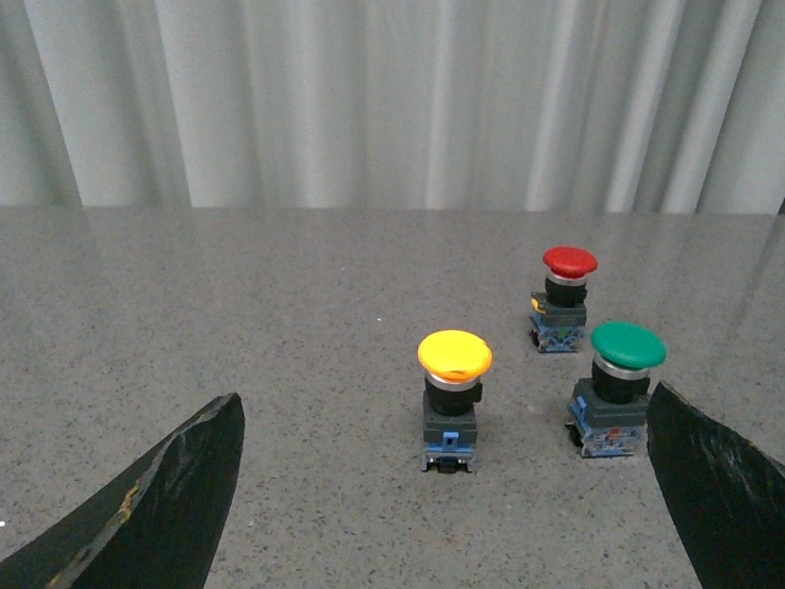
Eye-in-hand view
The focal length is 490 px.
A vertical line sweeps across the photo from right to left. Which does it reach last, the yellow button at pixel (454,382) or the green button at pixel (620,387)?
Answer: the yellow button
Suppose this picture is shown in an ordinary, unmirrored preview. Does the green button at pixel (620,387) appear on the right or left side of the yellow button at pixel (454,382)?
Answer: right
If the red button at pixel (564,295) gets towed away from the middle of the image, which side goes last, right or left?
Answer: left
